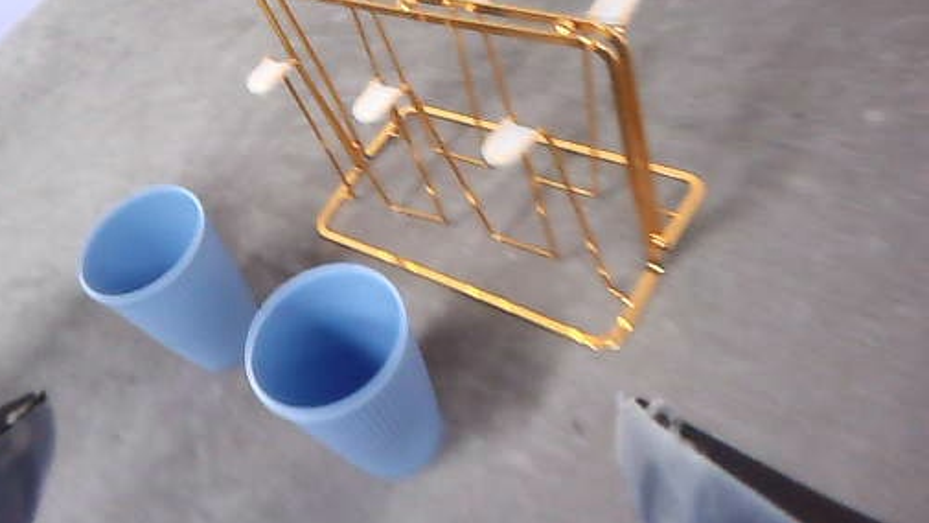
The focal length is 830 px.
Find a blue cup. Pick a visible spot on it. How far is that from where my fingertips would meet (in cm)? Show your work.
Where the fingertips would meet: pixel (354, 415), depth ~ 13.4 cm
Blue cup: pixel (179, 299), depth ~ 47.3 cm
Ahead = object depth - fingertip depth = 47.3 - 13.4 = 33.9 cm
Right of the fingertips ~ -10.0 cm
Down from the fingertips ~ -0.1 cm
Distance = sqrt(ahead**2 + right**2 + down**2) = sqrt(33.9**2 + (-10.0)**2 + (-0.1)**2) = 35.3 cm
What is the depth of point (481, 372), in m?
0.477
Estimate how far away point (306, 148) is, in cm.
64.1
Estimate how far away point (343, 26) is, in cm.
71.4
